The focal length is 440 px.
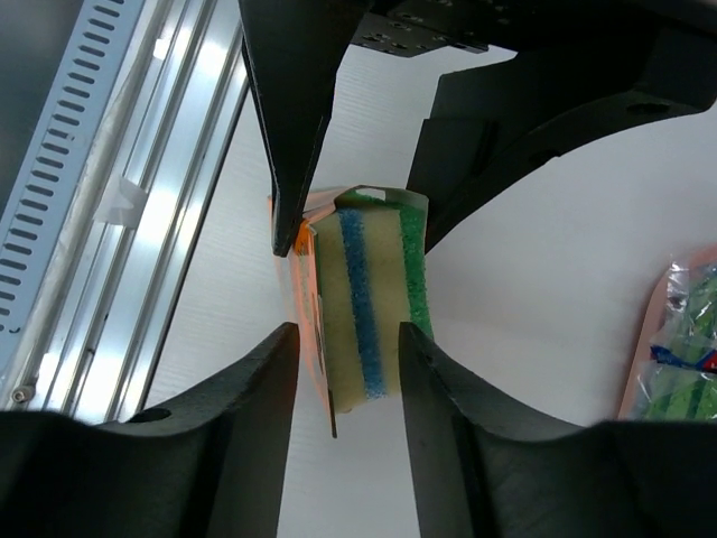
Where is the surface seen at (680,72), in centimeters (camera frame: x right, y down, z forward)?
(6.3, -3.9, 8.6)

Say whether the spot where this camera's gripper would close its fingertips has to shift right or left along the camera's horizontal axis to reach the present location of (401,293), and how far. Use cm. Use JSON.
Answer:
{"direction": "right", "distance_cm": 1.9}

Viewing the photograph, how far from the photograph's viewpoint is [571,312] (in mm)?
369

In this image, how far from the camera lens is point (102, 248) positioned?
1.036 ft

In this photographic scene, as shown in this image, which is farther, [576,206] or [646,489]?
[576,206]

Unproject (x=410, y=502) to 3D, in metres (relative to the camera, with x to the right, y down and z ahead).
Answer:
(0.041, 0.179, 0.339)

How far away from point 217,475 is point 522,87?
0.117 m

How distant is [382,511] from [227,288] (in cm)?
20.8

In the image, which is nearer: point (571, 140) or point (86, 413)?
point (571, 140)

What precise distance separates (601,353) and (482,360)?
0.353 ft

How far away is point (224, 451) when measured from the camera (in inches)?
2.44

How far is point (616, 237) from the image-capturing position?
38.0cm

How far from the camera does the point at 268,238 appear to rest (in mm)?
336

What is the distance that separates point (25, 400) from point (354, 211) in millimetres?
295

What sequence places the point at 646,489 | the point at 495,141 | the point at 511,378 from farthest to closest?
the point at 511,378
the point at 495,141
the point at 646,489

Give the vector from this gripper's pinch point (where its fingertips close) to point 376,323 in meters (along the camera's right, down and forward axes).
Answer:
(0.010, -0.002, 0.005)

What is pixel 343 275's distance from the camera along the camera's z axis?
0.480 feet

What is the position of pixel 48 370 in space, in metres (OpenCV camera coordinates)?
(-0.218, 0.069, 0.305)

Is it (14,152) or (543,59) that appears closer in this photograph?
(543,59)

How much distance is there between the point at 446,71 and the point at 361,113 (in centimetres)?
8.3

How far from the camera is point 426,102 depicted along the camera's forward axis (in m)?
0.361

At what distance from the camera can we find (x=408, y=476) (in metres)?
0.340

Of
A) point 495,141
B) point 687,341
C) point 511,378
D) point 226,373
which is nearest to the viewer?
point 226,373

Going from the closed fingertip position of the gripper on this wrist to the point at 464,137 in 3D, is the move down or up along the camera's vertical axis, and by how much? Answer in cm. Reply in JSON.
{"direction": "up", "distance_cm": 6.4}

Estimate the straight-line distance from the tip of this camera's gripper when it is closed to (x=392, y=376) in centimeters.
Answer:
2.6

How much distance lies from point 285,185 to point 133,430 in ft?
0.285

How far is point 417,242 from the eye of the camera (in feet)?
0.502
